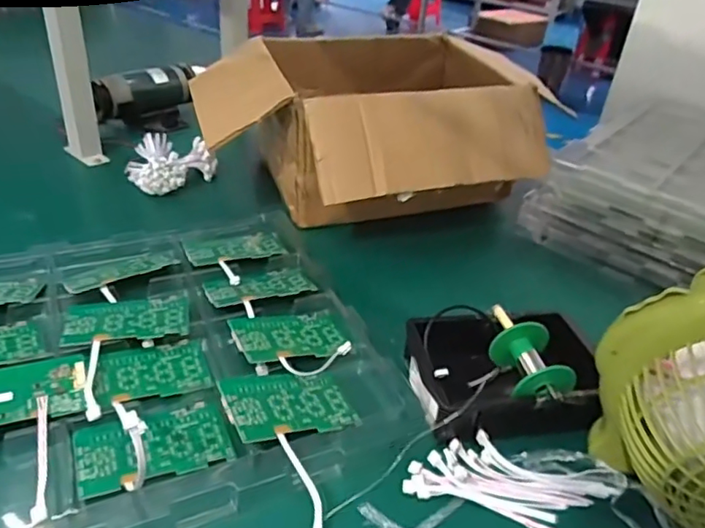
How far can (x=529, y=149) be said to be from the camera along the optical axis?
2.823ft

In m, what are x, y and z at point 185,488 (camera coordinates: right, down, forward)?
(-0.145, 0.195, 0.491)

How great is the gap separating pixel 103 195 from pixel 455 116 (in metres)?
0.639

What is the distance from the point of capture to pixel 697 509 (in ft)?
1.376

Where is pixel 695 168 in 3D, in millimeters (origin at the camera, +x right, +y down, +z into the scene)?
(521, -144, 857)

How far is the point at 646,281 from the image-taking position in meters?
0.829

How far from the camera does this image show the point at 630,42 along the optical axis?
3.991 feet

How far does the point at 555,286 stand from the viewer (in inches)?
33.05

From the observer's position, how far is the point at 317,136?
764 millimetres

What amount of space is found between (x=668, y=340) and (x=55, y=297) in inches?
25.59

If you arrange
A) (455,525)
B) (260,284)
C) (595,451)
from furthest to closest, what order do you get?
(260,284)
(595,451)
(455,525)

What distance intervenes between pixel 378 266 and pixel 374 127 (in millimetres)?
212

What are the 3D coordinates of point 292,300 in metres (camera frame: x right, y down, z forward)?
(-0.076, 0.046, 0.710)

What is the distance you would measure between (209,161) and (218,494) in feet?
2.173

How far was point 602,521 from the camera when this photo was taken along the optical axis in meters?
0.511

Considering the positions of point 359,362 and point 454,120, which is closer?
point 359,362

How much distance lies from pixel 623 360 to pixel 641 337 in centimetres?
2.6

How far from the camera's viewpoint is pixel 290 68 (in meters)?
1.039

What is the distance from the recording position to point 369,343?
0.672 meters

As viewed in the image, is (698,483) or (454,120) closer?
(698,483)

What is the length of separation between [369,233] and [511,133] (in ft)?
0.889

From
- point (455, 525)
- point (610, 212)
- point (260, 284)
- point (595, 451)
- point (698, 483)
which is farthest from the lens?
point (610, 212)
